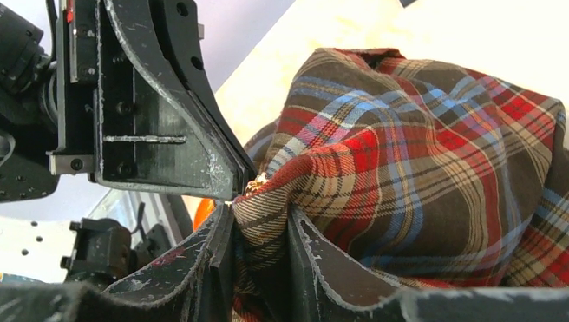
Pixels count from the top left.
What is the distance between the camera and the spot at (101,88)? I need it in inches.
The camera is 6.5 inches from the spot at (101,88).
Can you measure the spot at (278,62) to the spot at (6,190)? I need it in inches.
I'd say 17.2 inches.
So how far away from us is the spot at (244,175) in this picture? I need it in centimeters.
Estimated at 15.0 centimeters.
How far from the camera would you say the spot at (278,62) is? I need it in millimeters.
Looks like 615 millimeters.
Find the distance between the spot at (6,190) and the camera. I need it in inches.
10.6 inches.
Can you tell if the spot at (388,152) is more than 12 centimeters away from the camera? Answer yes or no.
Yes
